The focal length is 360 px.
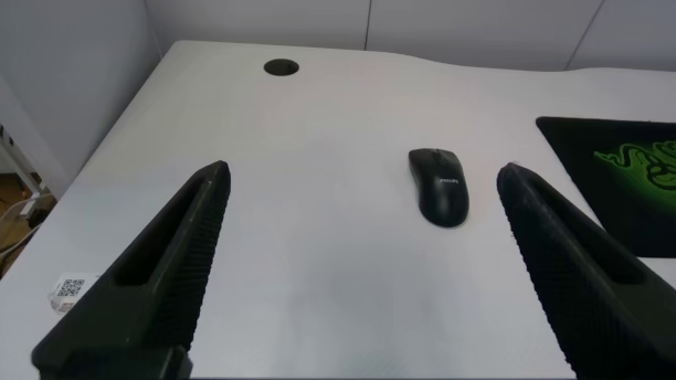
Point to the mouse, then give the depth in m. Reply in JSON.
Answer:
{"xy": [440, 185], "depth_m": 0.385}

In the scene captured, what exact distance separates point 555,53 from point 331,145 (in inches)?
20.44

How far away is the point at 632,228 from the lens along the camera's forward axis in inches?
15.91

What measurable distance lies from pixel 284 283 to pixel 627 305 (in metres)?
0.283

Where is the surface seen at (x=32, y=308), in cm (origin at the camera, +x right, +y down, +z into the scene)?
(-25.3, 9.8, 29.1)

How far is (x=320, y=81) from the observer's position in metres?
0.579

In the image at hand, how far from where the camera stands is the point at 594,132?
53.1 centimetres

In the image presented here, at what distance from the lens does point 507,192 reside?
116mm

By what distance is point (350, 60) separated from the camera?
2.084ft

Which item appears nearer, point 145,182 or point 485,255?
point 485,255

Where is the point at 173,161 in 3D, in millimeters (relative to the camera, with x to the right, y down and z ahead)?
(-198, -34, 426)

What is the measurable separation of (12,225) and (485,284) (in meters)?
1.519

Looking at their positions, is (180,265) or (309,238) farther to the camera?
(309,238)

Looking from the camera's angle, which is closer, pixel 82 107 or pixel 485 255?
pixel 485 255

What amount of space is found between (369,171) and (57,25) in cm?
38.1

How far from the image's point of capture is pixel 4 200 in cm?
126.9

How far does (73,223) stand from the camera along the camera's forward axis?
353mm

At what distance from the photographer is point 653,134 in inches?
21.13
